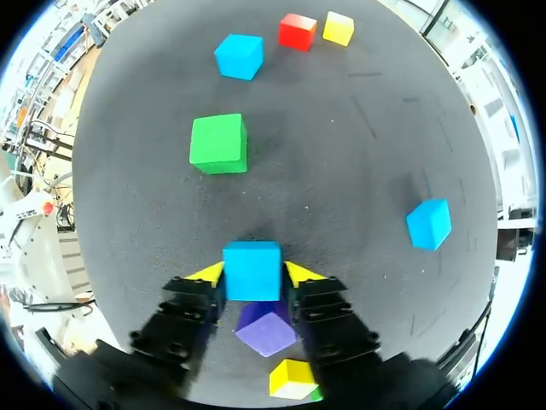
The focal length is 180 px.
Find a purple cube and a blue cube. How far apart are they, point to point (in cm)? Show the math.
Purple cube: pixel (266, 331), depth: about 8.1 cm
Blue cube: pixel (252, 260), depth: about 9.0 cm
Offset in the image plane: about 4.3 cm
Depth offset = 9.0 - 8.1 = 0.9 cm
Straight-line distance = sqrt(offset in the image plane^2 + depth offset^2) = sqrt(4.3^2 + 0.9^2) = 4.4 cm
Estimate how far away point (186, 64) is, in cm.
13.4
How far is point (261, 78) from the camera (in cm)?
12.8
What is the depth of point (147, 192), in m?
0.124
